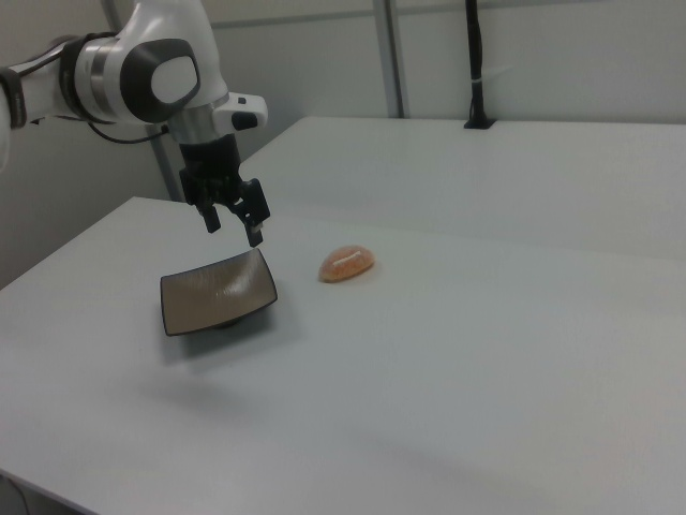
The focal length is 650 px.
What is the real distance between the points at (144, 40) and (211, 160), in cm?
18.2
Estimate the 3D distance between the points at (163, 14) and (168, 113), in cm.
11.2
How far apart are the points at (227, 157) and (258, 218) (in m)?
0.092
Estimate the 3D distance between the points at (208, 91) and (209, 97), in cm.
0.7
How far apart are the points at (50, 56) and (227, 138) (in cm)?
22.9
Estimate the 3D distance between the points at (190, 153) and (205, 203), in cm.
10.5
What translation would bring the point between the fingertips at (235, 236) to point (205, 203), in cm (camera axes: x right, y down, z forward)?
-4.0, -4.8, -2.1
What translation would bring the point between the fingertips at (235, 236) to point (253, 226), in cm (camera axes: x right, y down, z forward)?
3.5, -1.2, -5.6
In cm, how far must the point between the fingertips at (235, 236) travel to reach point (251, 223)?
7.0
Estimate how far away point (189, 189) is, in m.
0.953
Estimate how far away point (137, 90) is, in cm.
71.1
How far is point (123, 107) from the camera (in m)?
0.721
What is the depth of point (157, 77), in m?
0.718
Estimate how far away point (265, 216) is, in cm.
89.9
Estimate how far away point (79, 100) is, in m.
0.746
